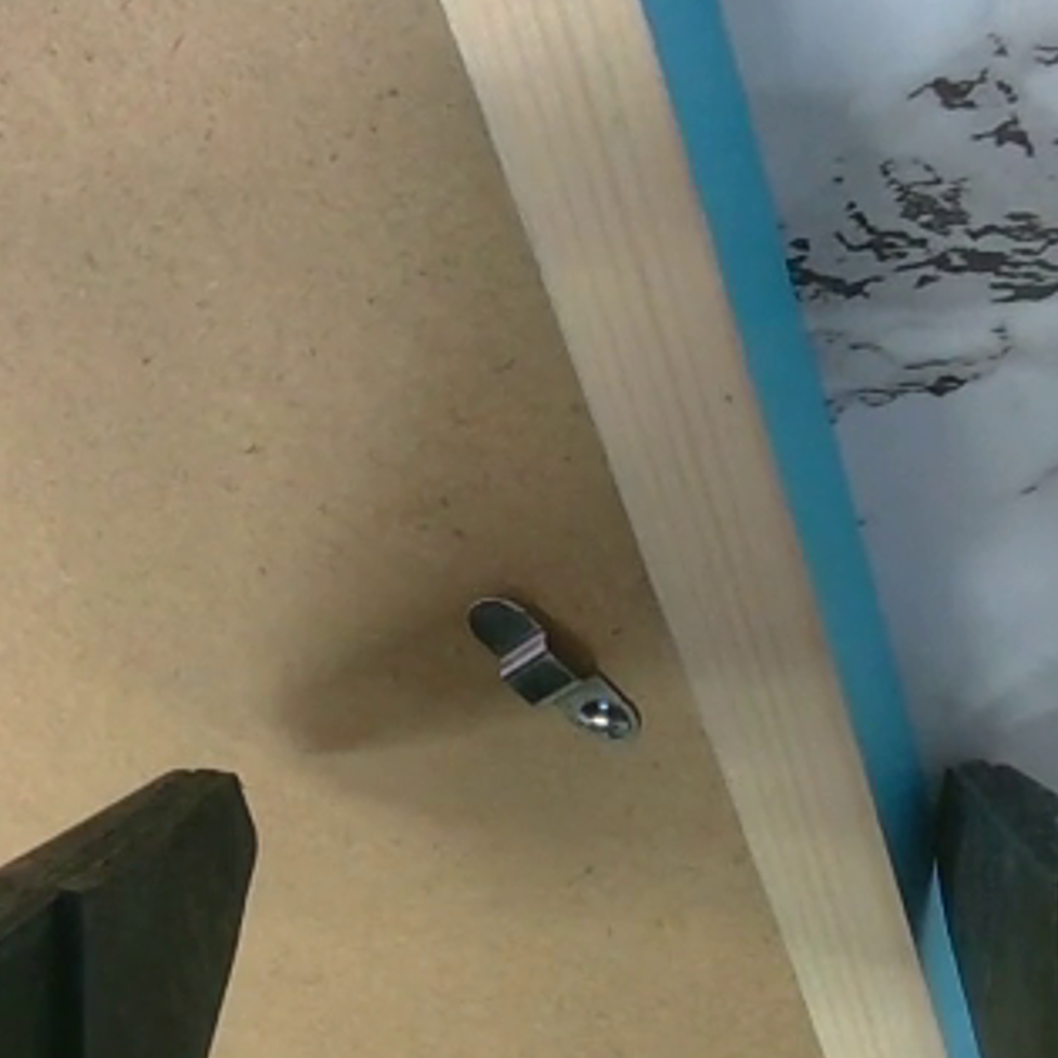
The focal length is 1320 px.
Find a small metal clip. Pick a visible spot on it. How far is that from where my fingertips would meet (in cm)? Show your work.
Where the fingertips would meet: pixel (589, 796), depth ≈ 14.9 cm
Small metal clip: pixel (542, 680), depth ≈ 14.6 cm
Forward = object depth - fingertip depth = 14.6 - 14.9 = -0.3 cm
Right of the fingertips ≈ -0.5 cm
Down from the fingertips ≈ -1.3 cm
Total distance = √(forward² + right² + down²) = √((-0.3)² + (-0.5)² + (-1.3)²) = 1.4 cm
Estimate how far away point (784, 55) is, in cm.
11.0
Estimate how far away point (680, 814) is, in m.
0.155
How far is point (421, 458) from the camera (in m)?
0.137
